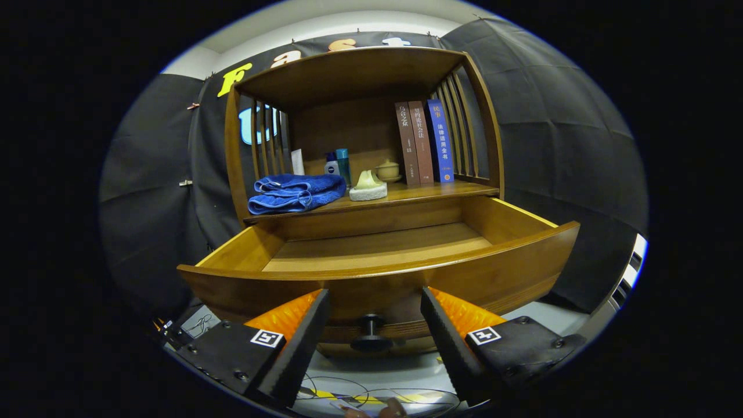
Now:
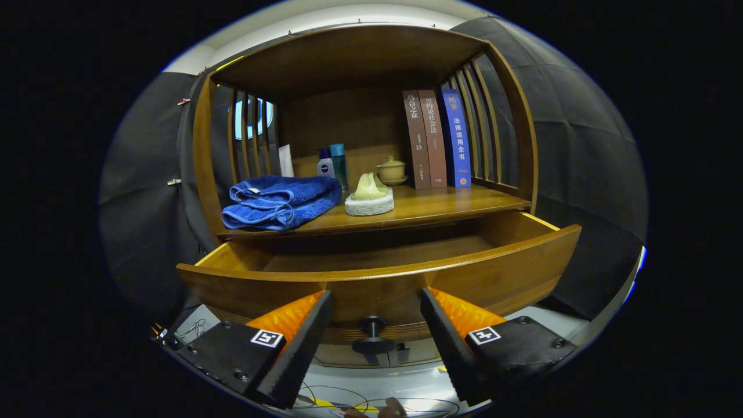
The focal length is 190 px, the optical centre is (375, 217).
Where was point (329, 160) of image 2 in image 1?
[335, 162]
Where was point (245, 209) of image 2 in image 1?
[270, 197]
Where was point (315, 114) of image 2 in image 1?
[322, 123]
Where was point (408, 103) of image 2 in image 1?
[400, 113]
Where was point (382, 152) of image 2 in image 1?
[379, 156]
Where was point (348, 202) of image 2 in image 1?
[351, 191]
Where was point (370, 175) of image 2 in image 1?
[368, 171]
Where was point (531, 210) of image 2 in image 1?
[501, 196]
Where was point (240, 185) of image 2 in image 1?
[263, 180]
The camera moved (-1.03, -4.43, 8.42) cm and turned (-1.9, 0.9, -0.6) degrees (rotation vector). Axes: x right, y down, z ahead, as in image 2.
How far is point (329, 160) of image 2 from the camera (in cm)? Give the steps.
Same point in image 1: (335, 162)
Lens distortion: too large to triangulate
Estimated depth ≈ 48.4 cm
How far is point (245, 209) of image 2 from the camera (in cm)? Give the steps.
Same point in image 1: (270, 197)
Lens distortion: too large to triangulate
Estimated depth ≈ 25.2 cm
